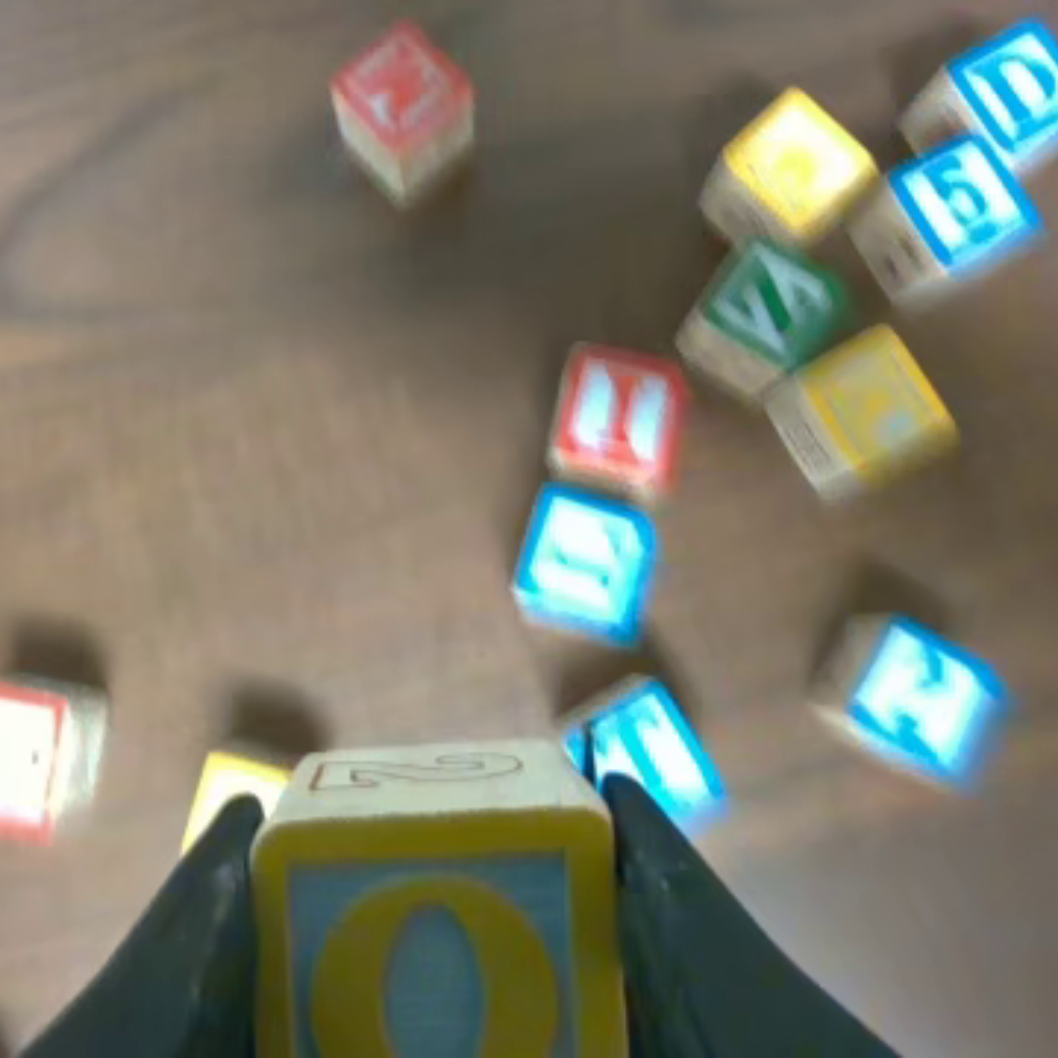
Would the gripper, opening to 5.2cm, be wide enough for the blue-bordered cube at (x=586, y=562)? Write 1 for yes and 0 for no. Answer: 1
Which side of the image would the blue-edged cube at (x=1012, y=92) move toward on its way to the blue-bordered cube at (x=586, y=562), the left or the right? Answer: left
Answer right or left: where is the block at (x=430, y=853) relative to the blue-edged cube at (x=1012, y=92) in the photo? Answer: left
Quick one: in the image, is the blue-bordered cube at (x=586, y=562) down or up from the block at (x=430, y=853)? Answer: up
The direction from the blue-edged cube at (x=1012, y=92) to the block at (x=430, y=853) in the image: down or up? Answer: down
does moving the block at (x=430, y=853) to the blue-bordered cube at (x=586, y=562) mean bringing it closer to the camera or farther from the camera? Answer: farther
